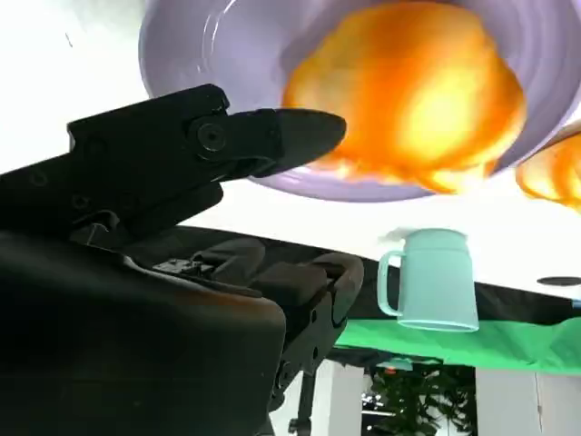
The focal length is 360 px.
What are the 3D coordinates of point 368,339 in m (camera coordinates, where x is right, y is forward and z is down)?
(0.165, 0.755, 0.251)

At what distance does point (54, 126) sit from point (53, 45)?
10.3 cm

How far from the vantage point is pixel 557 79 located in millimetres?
146

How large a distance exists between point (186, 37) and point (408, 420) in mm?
4029

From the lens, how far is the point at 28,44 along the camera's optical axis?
191 mm

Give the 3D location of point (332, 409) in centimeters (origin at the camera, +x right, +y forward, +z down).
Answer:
(23.5, 197.5, 105.0)

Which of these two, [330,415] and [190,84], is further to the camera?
[330,415]

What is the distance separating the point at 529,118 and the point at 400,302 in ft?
0.765

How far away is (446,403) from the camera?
11.031 ft

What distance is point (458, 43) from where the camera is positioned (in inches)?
5.21

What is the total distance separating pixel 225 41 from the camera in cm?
16.6

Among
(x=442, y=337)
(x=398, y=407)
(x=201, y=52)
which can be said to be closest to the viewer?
(x=201, y=52)

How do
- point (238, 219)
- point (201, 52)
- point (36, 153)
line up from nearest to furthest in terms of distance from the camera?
point (201, 52) < point (36, 153) < point (238, 219)

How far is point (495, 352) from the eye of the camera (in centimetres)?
75.1

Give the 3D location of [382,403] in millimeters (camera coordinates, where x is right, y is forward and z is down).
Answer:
(927, 3559, 1839)

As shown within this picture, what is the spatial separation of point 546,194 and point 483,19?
12.9 cm

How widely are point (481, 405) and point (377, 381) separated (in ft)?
5.232

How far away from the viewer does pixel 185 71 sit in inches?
6.86

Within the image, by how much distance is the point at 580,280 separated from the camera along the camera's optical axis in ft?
1.484

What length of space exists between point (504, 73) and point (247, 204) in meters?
0.274

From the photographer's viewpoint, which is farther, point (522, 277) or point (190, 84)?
point (522, 277)

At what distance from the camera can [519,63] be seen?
0.152 metres

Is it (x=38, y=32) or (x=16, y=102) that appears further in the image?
(x=16, y=102)
